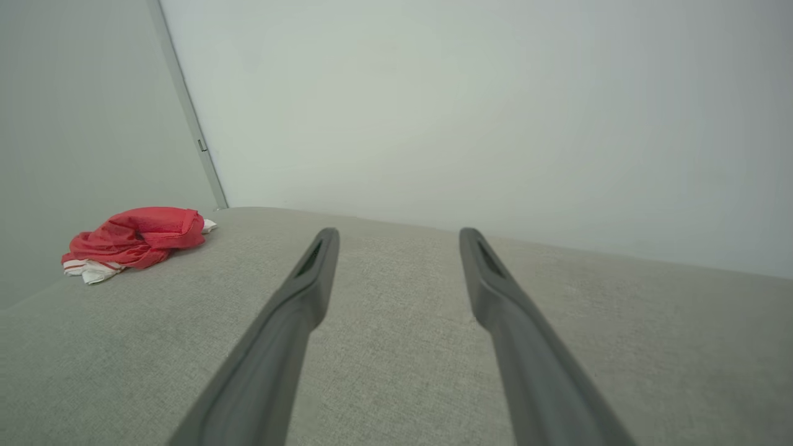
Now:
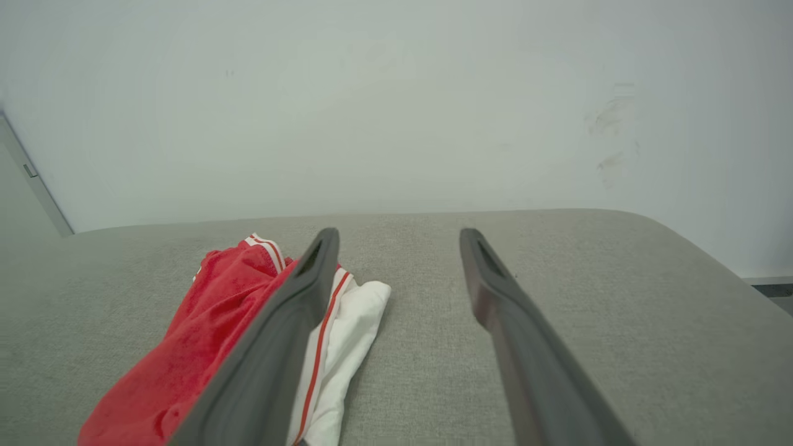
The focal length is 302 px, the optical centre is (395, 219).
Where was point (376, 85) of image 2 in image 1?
[552, 89]
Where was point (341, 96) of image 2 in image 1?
[505, 99]
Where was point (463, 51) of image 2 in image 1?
[682, 52]
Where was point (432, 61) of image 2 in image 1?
[635, 63]
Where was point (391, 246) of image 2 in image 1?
[573, 296]
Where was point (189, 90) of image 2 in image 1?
[347, 84]
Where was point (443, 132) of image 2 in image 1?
[629, 152]
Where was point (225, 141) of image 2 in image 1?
[371, 138]
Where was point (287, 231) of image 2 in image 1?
[433, 246]
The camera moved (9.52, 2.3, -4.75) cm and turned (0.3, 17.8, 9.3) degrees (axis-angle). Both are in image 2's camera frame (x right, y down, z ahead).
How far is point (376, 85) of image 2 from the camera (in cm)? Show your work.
Match in image 1: (552, 89)
Lens distortion: small
Corrected for the turn = (552, 89) rotated by (-0.3, -17.8, -9.3) degrees = (427, 88)
Shift in x = 427 - 376 = 51 px
Pixels from centre = 427 - 395 = 32 px
Depth = (focal length * move right - pixels from centre * move ahead) / shift = (302 * 9.52 - 32 * (-4.75)) / 51 = (2875.04 - (-152)) / 51 = 3027.04 / 51 = 59.4 cm
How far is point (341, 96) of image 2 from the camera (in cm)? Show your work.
Match in image 1: (505, 99)
Lens distortion: small
Corrected for the turn = (505, 99) rotated by (-0.3, -17.8, -9.3) degrees = (388, 99)
Shift in x = 388 - 341 = 47 px
Pixels from centre = 388 - 395 = -7 px
Depth = (focal length * move right - pixels from centre * move ahead) / shift = (302 * 9.52 - (-7) * (-4.75)) / 47 = (2875.04 - 33.25) / 47 = 2841.79 / 47 = 60.5 cm
